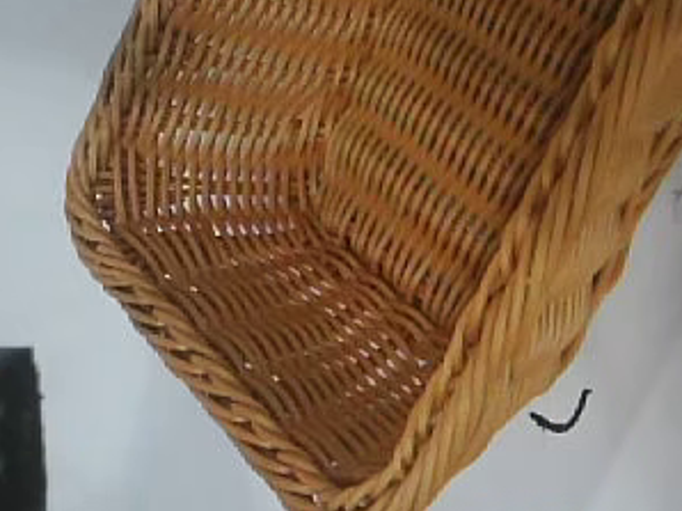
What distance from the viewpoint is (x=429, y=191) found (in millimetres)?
418

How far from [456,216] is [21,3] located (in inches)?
12.16

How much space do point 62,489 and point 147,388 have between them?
7.9cm

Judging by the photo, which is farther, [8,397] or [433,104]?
[433,104]

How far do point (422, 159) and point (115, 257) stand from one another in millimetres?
111

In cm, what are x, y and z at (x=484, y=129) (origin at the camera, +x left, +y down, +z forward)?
(-5.0, -4.3, 40.1)

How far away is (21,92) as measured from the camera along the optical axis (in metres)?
0.610

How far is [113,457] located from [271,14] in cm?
23.4

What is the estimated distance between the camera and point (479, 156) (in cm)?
40.2

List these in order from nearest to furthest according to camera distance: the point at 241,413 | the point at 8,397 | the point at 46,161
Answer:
the point at 8,397 < the point at 241,413 < the point at 46,161

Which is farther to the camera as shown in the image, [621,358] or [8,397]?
[621,358]

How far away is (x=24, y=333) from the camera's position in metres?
0.604

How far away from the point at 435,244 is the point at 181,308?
0.301ft

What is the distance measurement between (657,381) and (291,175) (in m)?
0.171

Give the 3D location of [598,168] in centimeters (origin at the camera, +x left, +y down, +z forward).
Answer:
(-6.2, -2.1, 27.6)

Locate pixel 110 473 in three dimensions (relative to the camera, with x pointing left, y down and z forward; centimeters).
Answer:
(10.1, 9.6, 55.3)

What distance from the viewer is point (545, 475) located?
0.385m

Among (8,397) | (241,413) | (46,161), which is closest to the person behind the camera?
(8,397)

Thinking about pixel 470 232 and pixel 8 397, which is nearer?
pixel 8 397

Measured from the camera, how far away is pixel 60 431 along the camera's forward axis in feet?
1.907

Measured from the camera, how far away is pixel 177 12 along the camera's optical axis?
39.6 cm

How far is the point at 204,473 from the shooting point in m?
0.507

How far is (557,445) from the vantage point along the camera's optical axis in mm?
381
